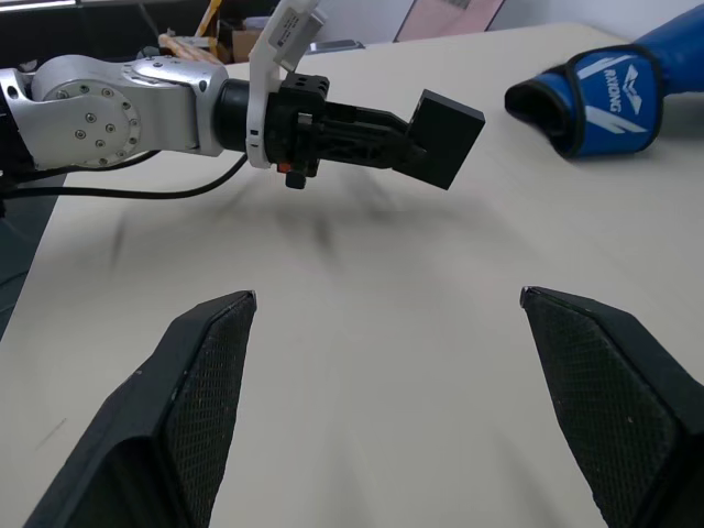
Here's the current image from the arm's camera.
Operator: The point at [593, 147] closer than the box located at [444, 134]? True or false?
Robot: false
